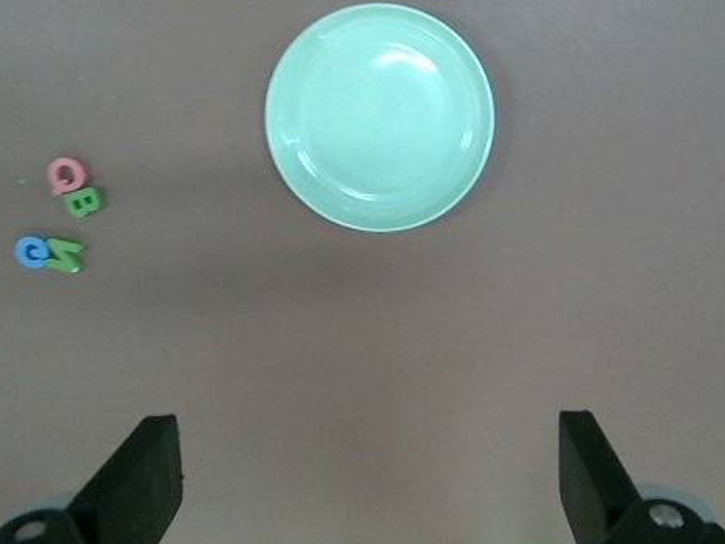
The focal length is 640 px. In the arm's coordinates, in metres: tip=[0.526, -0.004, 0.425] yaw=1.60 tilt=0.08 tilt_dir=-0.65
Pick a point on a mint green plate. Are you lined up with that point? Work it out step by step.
Mint green plate: at (380, 97)
Spot straight below the gripper: (420, 170)
Gap right in the picture ≈ -0.034 m
Gap up in the picture ≈ 0.066 m
Picture right, in the arm's axes = (cos(yaw), sin(yaw)) = (cos(1.60), sin(1.60)) = (-0.029, 1.000)
Picture up, in the arm's axes = (-sin(yaw), cos(yaw)) = (-1.000, -0.029)
Move = gap right * picture right + gap up * picture up = -0.034 * (-0.029, 1.000) + 0.066 * (-1.000, -0.029) = (-0.065, -0.036) m
Goal = tip + move = (0.526, -0.004) + (-0.065, -0.036) = (0.461, -0.040) m
Length of the move = sqrt((-0.065)^2 + (-0.036)^2) = 0.074 m
Lined up (within 0.02 m)? 0.074 >= 0.02, so no
